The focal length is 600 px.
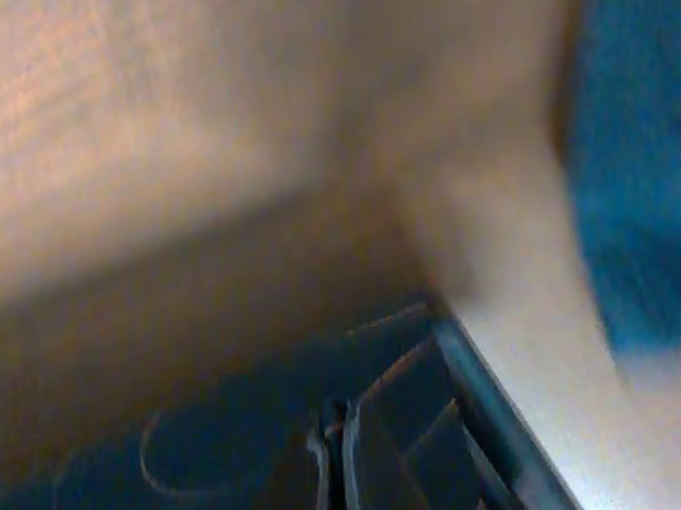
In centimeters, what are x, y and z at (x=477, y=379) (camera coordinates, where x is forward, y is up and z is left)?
(17.0, -3.5, -3.8)

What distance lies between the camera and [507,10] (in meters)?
0.16

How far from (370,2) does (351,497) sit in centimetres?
14.0

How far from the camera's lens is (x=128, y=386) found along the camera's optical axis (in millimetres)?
189

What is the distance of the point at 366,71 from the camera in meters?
0.17

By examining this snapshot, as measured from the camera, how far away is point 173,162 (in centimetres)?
17.9

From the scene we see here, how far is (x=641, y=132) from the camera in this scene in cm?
15.2

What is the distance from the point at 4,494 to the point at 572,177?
20.2 cm

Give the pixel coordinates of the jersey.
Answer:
[171, 475]

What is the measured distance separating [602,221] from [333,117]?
79mm

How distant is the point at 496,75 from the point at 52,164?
0.14 meters

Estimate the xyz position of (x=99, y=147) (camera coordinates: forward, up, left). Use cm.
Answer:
(18.1, 3.3, 7.4)

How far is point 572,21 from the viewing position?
0.16 m

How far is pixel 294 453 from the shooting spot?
3.10 inches

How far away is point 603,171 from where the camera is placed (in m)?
0.16
